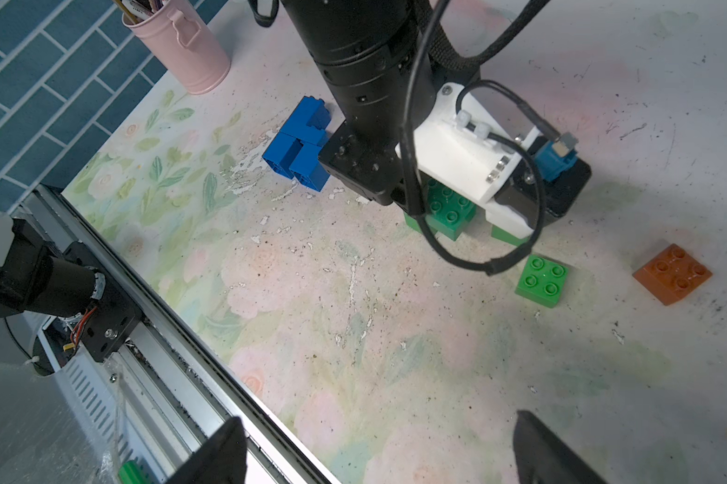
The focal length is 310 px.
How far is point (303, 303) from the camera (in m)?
0.34
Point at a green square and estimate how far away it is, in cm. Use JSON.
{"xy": [542, 279], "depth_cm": 26.4}
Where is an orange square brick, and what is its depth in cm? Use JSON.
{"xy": [672, 275], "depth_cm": 23.7}
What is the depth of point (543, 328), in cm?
26.5
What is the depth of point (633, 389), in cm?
23.4
